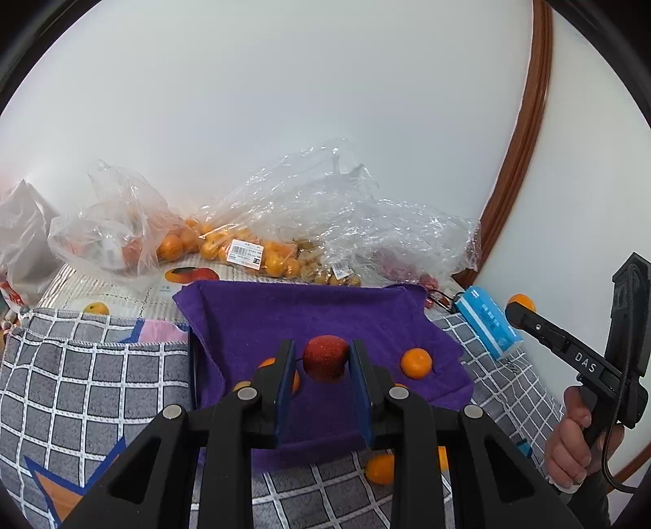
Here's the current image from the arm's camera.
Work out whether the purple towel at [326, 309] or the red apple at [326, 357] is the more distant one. The purple towel
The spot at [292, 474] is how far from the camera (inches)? 6.4 in
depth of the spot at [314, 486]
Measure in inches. 6.3 in
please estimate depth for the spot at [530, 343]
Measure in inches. 19.0 in
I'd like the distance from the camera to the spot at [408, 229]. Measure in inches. 15.0 in
